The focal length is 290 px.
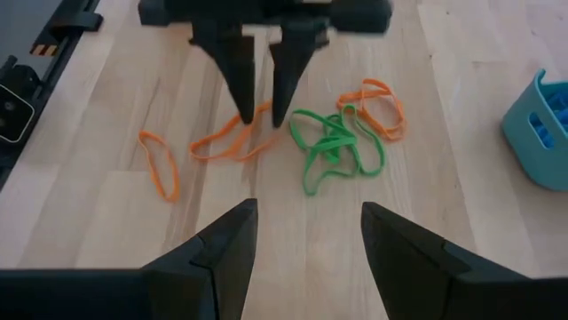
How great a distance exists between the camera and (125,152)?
0.28 meters

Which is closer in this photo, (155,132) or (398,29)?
(155,132)

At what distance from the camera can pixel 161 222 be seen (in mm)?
246

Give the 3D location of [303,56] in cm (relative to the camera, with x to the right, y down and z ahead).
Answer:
(1.3, -7.5, 20.5)

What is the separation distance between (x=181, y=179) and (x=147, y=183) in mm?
31

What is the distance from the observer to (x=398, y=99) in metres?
0.30

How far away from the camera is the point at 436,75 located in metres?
0.32

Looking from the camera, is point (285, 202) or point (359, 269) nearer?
point (359, 269)

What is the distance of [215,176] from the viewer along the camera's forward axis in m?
0.27

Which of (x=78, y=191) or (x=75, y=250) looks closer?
(x=75, y=250)

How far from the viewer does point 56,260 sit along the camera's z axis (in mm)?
232

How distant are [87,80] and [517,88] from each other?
47.2cm

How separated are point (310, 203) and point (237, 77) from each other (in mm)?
122

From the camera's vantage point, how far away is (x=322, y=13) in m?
0.19

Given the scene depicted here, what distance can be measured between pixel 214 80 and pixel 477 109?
281mm

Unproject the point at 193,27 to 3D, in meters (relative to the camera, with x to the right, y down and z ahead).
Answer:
(-0.066, -0.098, 0.210)

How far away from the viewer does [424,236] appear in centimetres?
7.6

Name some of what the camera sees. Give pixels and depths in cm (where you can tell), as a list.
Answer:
- teal basket (542, 133): 24.1 cm
- orange band (227, 138)
